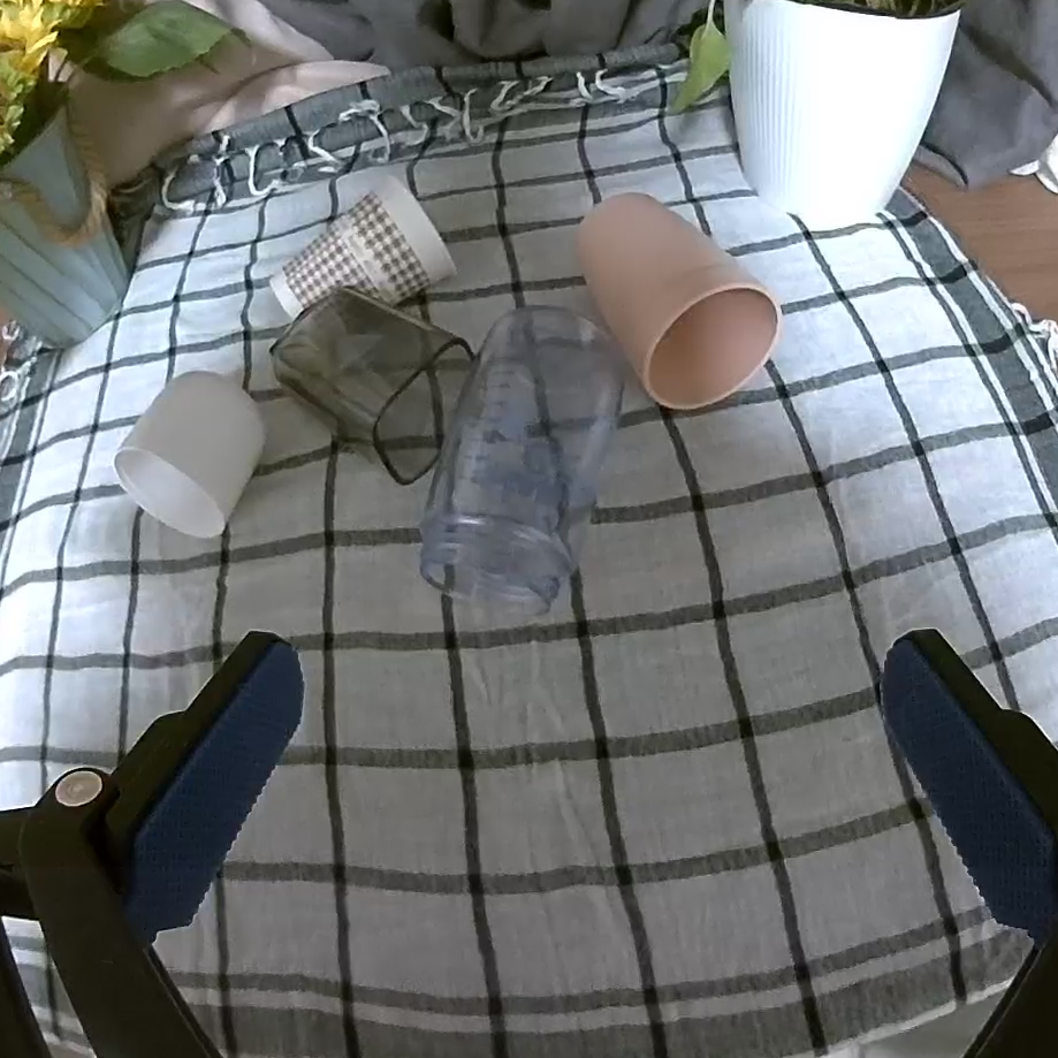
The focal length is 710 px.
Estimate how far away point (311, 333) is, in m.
0.34
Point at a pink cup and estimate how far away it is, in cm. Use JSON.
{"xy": [667, 294], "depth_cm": 31.2}
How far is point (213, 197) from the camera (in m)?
0.51
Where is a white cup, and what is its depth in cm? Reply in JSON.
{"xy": [187, 459], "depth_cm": 29.2}
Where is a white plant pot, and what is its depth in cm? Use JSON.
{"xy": [832, 91], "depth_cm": 34.3}
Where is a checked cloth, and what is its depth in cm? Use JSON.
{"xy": [622, 844], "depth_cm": 24.4}
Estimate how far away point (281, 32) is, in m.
0.48
